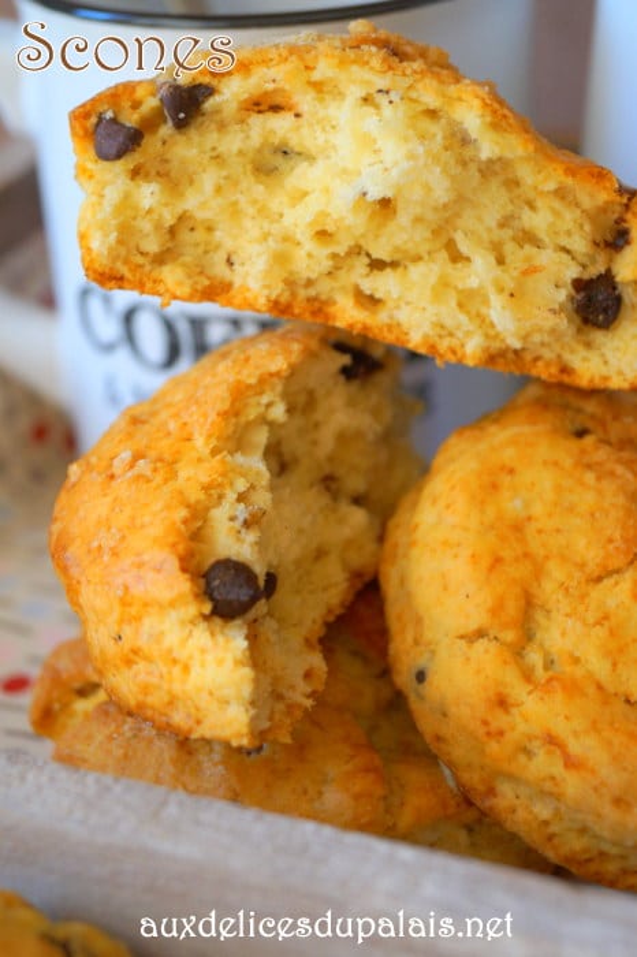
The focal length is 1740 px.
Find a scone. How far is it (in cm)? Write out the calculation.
Position in the image: (302, 773)
Edges: (32, 703), (548, 867)
Size in the image = sqrt((548 - 32)**2 + (867 - 703)**2) = 541 px
Physical size ~ 7.1 cm
Distance = focal length * physical size / size in the image = 1740 * 7.1 / 541 = 22.8 cm
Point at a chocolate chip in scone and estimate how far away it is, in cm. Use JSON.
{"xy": [235, 587], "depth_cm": 21.7}
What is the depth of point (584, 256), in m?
0.234
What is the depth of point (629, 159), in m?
0.263
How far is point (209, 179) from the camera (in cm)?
24.0
